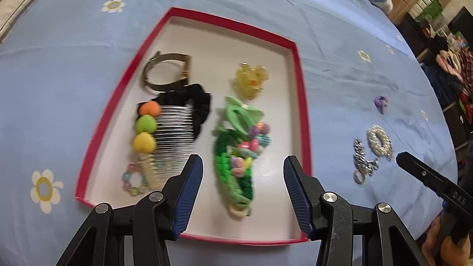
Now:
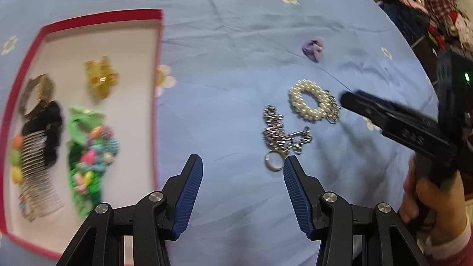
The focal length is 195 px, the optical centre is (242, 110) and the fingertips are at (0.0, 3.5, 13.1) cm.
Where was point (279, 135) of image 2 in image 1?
[362, 160]
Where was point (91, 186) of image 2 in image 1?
[247, 171]
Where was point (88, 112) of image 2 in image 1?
[246, 107]
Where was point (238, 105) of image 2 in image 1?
[341, 133]
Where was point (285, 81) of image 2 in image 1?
[365, 123]
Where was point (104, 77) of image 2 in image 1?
[259, 82]
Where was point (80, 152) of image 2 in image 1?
[237, 139]
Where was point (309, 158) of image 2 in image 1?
[375, 180]
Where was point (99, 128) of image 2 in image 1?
[262, 123]
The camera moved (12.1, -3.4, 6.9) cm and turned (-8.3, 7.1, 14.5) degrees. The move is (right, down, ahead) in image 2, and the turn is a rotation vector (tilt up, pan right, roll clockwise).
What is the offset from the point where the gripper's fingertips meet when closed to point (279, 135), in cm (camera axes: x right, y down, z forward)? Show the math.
Match in image 1: (362, 160)
Lens distortion: too large to triangulate
Estimated depth: about 21.4 cm
Right of the camera = (x - centre x) * depth / focal length = (279 - 242) * 21.4 / 195 = 4.1 cm
Down from the camera = (y - centre y) * depth / focal length = (135 - 110) * 21.4 / 195 = 2.7 cm
Offset = (right, down, depth) - fingertips = (4.1, 2.7, 21.4) - (0.0, 3.5, 13.1) = (4.1, -0.8, 8.3) cm
Would the fingertips close on that exact spot? no
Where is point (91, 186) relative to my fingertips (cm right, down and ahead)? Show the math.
Match in image 1: (247, 171)
Lens distortion: too large to triangulate
Estimated depth: about 11.8 cm
Right of the camera: about -12.9 cm
Down from the camera: about 6.5 cm
Offset = (right, down, depth) - fingertips = (-12.9, 6.5, 11.8) - (0.0, 3.5, 13.1) = (-12.9, 3.0, -1.3) cm
Would the fingertips close on that exact spot? no
